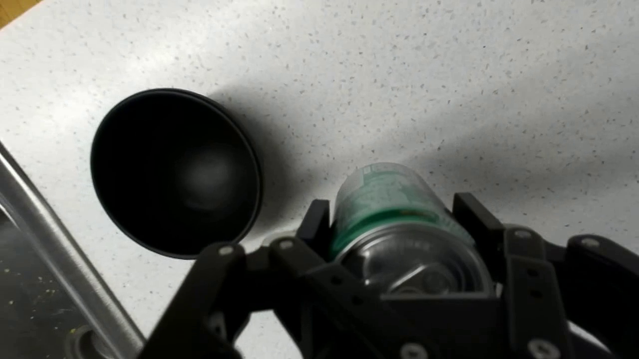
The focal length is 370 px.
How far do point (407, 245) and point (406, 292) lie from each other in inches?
0.62

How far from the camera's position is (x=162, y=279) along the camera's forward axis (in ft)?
1.124

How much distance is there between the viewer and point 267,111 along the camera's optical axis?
28.7 cm

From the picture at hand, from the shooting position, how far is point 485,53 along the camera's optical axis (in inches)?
10.22

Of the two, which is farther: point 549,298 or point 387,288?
point 387,288

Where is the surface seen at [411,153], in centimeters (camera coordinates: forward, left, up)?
(28.6, -7.0, 2.0)

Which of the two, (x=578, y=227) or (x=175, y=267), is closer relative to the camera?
(x=578, y=227)

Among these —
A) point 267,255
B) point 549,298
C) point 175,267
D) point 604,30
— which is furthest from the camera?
point 175,267

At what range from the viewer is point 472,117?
273 millimetres

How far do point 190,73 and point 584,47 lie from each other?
11.22 inches

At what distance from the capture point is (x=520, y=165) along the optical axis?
280 mm

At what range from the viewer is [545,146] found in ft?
0.898

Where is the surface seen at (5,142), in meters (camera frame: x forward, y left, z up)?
(0.318, 0.274, 0.033)

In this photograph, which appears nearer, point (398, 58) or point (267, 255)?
point (267, 255)

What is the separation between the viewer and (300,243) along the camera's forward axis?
121mm

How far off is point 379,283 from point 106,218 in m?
0.298

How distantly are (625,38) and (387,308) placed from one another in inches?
11.08

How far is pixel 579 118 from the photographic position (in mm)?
266

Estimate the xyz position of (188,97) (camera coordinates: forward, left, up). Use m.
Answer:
(0.234, 0.085, 0.053)

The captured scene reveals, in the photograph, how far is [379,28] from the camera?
262mm

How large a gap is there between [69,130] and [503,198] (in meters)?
0.361

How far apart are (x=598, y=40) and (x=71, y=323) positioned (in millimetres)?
536

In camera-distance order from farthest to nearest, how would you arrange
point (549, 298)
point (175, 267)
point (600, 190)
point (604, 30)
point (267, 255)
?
1. point (175, 267)
2. point (600, 190)
3. point (604, 30)
4. point (267, 255)
5. point (549, 298)
